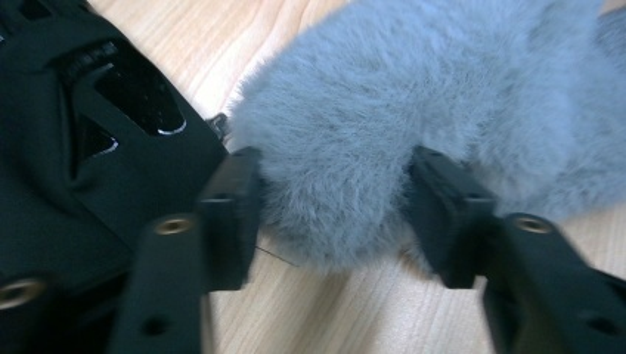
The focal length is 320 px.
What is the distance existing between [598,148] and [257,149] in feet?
0.445

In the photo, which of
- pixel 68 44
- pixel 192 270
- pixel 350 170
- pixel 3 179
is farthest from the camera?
pixel 68 44

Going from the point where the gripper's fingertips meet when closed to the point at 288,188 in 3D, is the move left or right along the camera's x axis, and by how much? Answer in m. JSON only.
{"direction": "left", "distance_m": 0.018}

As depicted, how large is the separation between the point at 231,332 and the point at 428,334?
0.255 ft

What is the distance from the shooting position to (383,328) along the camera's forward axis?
12.6 cm

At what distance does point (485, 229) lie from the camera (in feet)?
0.245

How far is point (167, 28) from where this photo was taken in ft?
0.585

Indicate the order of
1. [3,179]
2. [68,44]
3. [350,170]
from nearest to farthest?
[350,170]
[3,179]
[68,44]

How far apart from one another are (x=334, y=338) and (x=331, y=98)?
92 millimetres

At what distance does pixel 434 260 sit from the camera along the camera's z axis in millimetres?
85

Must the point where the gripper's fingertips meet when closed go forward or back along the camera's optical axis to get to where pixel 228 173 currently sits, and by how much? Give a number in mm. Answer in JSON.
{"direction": "back", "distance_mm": 22}

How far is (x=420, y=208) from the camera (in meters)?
0.095

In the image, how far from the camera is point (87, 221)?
122 millimetres

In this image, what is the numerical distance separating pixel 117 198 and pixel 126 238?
1.7 centimetres

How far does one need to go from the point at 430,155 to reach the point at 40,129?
0.516ft

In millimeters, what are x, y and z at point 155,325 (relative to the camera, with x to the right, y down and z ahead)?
(-25, 24, 51)

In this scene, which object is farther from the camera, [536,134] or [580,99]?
[580,99]

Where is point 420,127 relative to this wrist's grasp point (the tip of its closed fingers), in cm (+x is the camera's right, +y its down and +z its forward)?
(2.8, -2.0, 0.2)

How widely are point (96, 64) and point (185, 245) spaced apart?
13.3 cm

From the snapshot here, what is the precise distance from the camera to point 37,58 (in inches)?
5.91

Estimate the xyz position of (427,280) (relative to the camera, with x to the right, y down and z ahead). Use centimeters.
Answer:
(4.8, 4.3, 13.4)

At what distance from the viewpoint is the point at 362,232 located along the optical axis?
0.103 m

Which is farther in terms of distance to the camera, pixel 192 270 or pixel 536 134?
pixel 536 134

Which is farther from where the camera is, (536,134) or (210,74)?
(210,74)

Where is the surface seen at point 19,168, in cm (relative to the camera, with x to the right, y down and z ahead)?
(-11.7, -0.3, 12.7)

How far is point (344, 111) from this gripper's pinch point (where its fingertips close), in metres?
0.025

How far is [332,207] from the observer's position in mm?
102
